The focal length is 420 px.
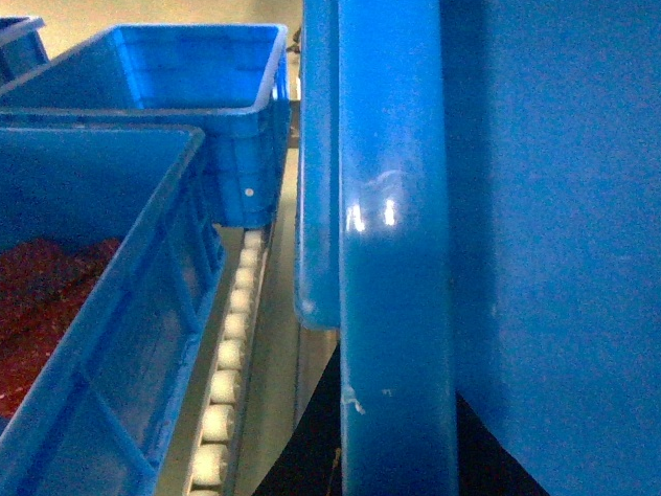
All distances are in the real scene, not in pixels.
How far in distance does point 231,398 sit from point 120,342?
14.1 cm

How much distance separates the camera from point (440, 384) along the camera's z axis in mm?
63

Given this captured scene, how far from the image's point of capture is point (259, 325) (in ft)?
1.533

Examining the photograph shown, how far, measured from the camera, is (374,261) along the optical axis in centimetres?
6.4

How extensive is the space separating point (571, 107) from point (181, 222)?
1.036 feet

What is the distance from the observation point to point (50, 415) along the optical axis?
20.1cm

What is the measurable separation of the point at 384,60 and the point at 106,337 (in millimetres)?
245

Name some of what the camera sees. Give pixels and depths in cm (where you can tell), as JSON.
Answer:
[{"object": "empty blue crate", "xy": [196, 102]}, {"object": "blue box", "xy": [91, 311], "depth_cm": 24.0}]

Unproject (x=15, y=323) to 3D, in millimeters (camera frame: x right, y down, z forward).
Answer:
(-290, 70, 393)

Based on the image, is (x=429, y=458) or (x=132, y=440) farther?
(x=132, y=440)

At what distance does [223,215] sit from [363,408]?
20.73 inches

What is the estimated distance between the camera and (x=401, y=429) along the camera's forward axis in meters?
0.063

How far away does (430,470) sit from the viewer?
6.3 cm

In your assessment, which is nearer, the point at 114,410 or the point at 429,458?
the point at 429,458

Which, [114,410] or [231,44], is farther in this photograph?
[231,44]

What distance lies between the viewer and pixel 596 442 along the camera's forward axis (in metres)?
0.194

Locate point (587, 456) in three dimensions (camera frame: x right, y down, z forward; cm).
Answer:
(12.1, 9.9, 19.3)

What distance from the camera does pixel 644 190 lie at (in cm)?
21.6
